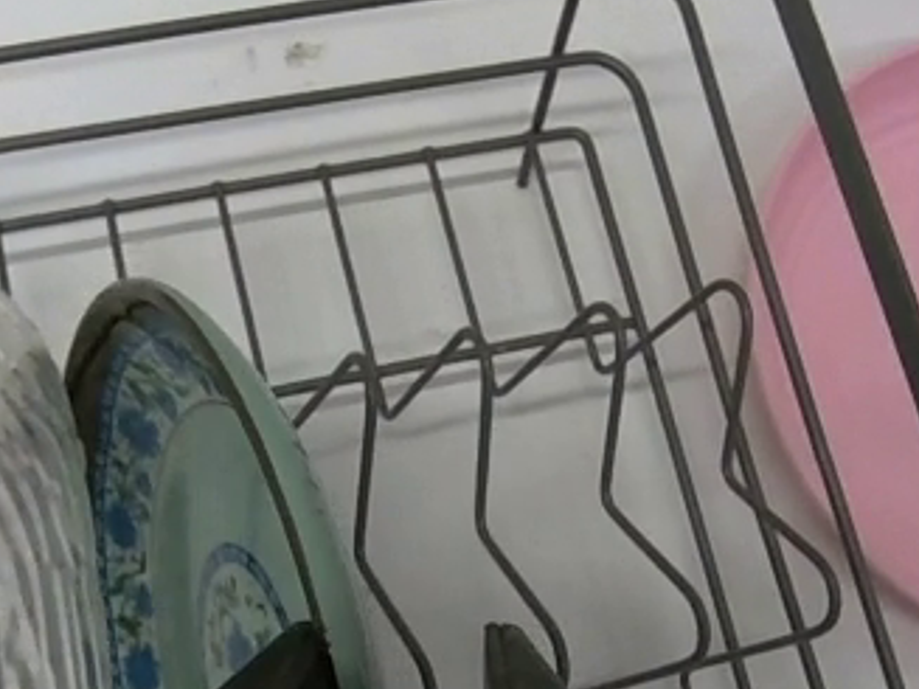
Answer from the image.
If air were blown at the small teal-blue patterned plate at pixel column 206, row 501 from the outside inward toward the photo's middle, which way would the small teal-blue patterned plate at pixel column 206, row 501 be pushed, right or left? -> right
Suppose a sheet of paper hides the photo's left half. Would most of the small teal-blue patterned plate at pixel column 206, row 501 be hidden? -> yes
